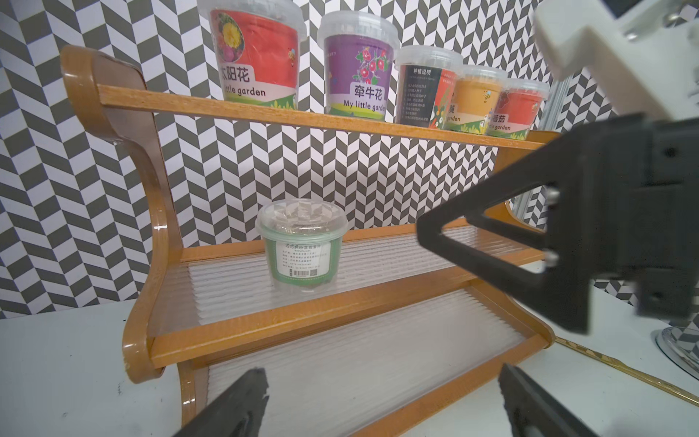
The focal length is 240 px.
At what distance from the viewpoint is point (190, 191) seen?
0.420 m

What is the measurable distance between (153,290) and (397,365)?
0.965ft

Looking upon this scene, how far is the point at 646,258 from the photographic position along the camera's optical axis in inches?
3.41

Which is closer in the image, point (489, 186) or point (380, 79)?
point (489, 186)

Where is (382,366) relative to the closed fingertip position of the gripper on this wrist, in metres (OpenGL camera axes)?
(0.022, -0.127, -0.247)

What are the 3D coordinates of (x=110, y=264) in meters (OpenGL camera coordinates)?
(-0.426, -0.051, -0.405)

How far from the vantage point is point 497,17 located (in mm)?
536

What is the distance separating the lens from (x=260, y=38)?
0.549ft

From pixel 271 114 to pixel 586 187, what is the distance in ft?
0.585

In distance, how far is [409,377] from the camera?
33.1 centimetres

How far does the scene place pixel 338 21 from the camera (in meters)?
0.188

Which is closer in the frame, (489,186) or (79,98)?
(489,186)

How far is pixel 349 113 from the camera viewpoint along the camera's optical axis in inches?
8.48

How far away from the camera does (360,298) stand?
22.4cm

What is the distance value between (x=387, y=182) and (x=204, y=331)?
48.4cm

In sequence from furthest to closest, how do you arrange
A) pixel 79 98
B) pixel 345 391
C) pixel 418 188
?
pixel 418 188, pixel 345 391, pixel 79 98

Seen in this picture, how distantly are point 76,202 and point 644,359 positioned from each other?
925 millimetres

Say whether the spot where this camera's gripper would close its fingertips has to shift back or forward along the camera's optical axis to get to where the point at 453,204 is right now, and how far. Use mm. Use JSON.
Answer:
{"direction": "forward", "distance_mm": 29}

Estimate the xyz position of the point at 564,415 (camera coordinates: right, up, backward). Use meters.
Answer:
(0.052, -0.046, -0.064)

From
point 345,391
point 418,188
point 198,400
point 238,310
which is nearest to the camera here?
point 238,310

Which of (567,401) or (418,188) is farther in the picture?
(418,188)

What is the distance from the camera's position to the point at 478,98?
0.267 meters

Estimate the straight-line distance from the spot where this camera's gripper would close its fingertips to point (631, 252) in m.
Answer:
0.105

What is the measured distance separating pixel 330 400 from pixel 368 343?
98 millimetres

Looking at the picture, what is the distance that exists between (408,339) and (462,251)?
30.8 centimetres

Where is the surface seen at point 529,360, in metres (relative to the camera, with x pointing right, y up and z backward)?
(0.253, -0.188, -0.380)

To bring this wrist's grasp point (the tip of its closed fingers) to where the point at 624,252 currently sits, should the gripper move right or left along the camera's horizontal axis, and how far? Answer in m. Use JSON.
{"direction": "right", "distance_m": 0.093}
